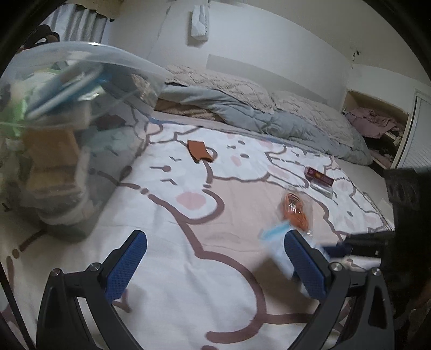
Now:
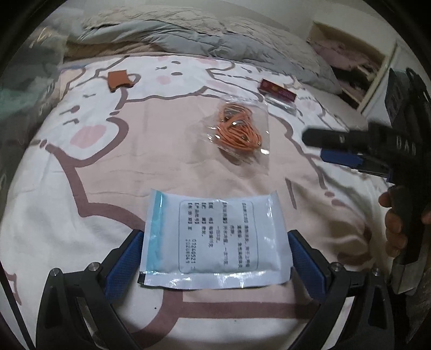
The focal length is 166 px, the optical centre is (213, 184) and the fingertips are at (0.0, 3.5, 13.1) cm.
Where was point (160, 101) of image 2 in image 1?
[239, 183]
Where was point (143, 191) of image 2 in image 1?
[242, 249]
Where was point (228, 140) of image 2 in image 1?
[291, 224]
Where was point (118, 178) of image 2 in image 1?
[223, 237]
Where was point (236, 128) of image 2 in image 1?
[295, 215]
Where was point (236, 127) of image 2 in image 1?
[295, 214]
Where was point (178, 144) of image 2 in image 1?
[258, 221]
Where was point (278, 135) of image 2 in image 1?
[318, 218]
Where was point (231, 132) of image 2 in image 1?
[292, 217]
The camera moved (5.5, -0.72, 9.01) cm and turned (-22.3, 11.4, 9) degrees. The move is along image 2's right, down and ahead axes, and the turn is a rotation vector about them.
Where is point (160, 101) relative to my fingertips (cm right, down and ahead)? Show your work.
Same point in image 1: (239, 183)
Lens distortion: too large to triangulate
Estimated depth ≈ 21.1 cm
Right of the camera ≈ -7.8 cm
Down from the camera ≈ -12.2 cm
Offset = (right, down, depth) - fingertips = (-7.8, -12.2, 21.1) - (0.0, 3.5, 13.1) = (-7.8, -15.7, 8.0) cm
If I closed now, would that point be between the fingertips? no
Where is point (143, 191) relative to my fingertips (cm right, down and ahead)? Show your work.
Same point in image 1: (242, 249)
Lens distortion: too large to triangulate
Estimated depth ≈ 11.9 cm
Right of the camera ≈ -5.3 cm
Down from the camera ≈ 0.5 cm
Offset = (right, down, depth) - fingertips = (-5.3, 0.5, 11.9) - (0.0, 3.5, 13.1) = (-5.3, -3.0, -1.2) cm
If I closed now, would that point be between the fingertips? no
